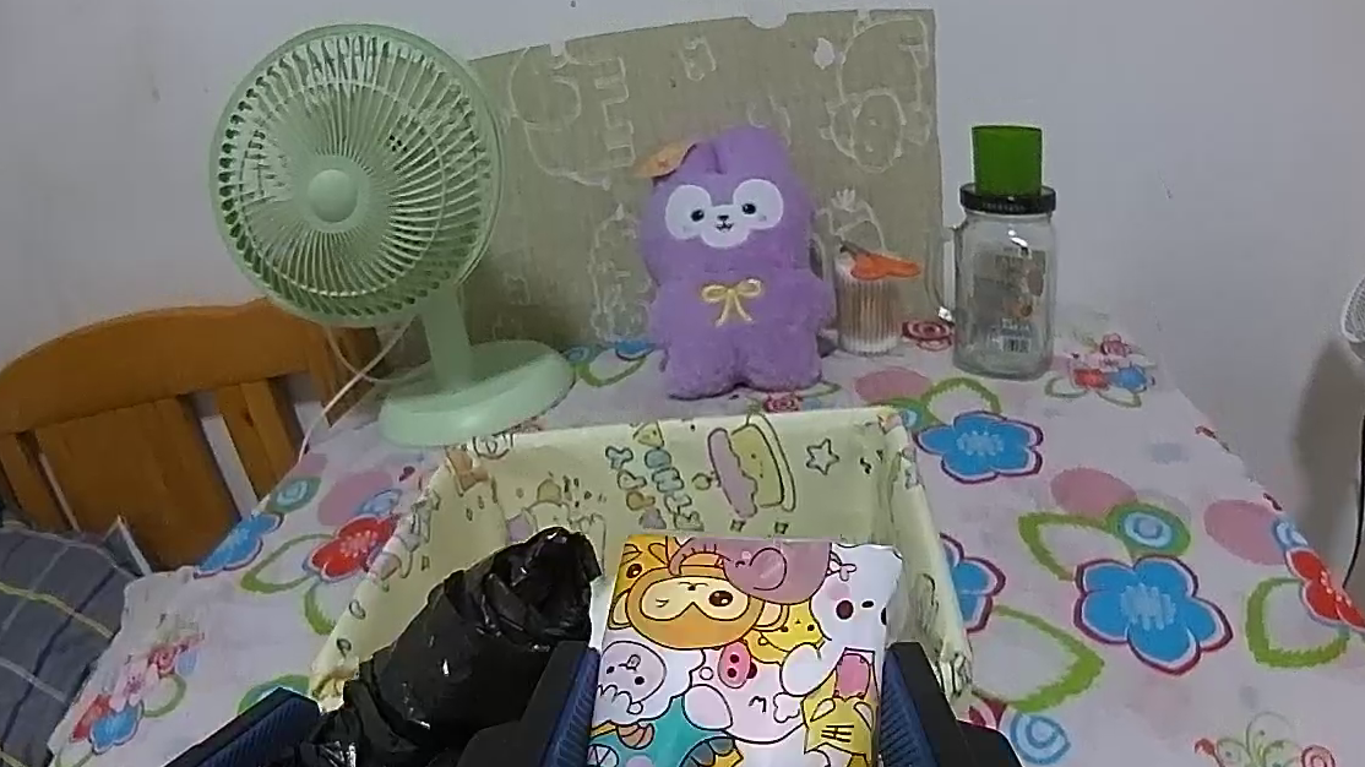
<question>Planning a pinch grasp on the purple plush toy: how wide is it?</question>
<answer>4.9 inches wide.</answer>
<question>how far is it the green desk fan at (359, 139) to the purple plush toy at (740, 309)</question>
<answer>I get 11.5 inches.</answer>
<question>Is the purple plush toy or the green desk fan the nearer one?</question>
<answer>The green desk fan, by the look of it.</answer>
